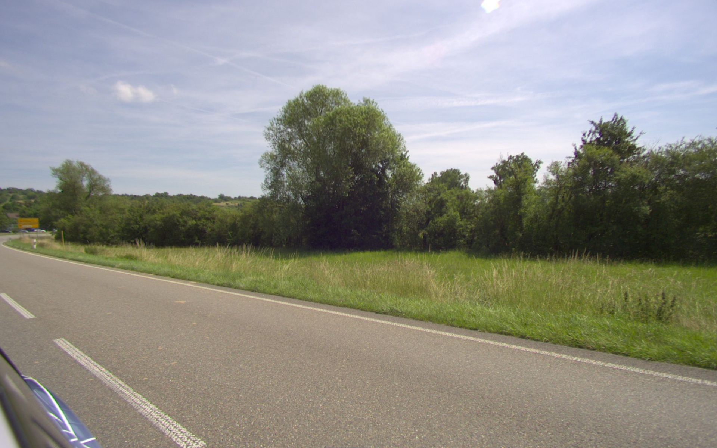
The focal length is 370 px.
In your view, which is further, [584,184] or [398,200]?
[398,200]

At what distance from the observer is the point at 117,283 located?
11408mm

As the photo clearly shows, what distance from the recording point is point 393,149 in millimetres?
33133

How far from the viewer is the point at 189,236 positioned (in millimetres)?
49074

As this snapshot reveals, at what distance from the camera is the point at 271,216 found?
38176 mm

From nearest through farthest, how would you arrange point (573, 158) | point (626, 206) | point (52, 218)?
1. point (626, 206)
2. point (573, 158)
3. point (52, 218)

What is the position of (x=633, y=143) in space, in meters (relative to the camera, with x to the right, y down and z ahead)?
(17.84, -4.90, 23.70)

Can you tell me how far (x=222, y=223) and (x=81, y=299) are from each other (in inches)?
1577

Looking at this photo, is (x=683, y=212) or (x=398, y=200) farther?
(x=398, y=200)

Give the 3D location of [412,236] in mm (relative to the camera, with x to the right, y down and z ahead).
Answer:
(5157, 1190, 32432)

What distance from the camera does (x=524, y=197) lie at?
25228 millimetres

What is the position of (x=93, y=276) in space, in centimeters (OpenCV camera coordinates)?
(-931, 189, 1340)

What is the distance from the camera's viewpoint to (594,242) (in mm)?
23818

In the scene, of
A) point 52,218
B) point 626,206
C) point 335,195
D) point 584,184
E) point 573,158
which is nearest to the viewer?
point 626,206

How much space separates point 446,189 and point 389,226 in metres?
5.86

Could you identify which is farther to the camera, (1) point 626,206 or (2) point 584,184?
(2) point 584,184

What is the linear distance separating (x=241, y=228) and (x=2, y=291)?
37037 mm

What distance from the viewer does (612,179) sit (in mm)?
22478

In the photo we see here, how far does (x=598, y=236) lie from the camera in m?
24.0

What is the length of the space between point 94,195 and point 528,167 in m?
85.6

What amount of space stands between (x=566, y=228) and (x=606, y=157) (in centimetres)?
481

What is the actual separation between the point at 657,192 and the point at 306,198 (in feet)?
88.0

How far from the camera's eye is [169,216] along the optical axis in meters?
47.3
